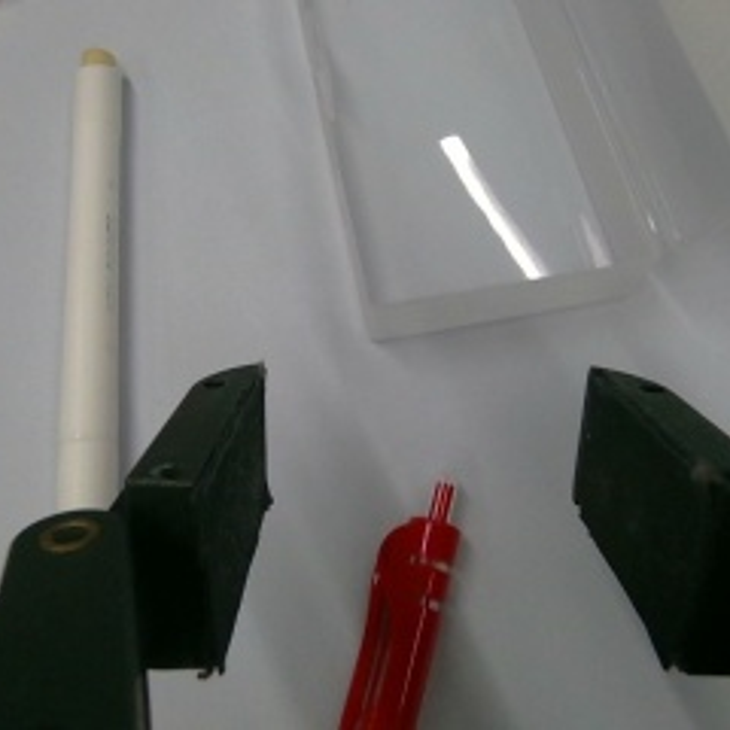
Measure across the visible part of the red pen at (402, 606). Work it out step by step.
Physical size: about 1.5 cm
Opposite edges: (370, 599), (441, 616)
Size in the image = sqrt((441 - 370)^2 + (616 - 599)^2) = 73 px
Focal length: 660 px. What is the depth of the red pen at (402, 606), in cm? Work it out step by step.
Depth = focal length * physical size / size in the image = 660 * 1.5 / 73 = 13.6 cm
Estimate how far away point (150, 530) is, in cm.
6.9
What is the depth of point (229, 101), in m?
0.196
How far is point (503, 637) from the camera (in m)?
0.141
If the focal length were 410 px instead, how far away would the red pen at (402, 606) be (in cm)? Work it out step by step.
Depth = focal length * physical size / size in the image = 410 * 1.5 / 73 = 8.4 cm
